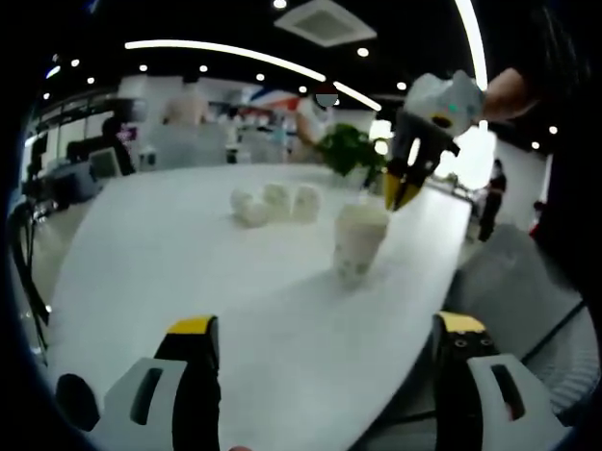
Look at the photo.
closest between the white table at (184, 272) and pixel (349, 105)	white table at (184, 272)
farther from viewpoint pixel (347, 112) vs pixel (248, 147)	pixel (347, 112)
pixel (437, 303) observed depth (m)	0.25
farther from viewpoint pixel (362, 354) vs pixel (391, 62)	pixel (391, 62)
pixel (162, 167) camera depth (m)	0.88
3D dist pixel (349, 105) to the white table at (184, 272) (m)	6.60
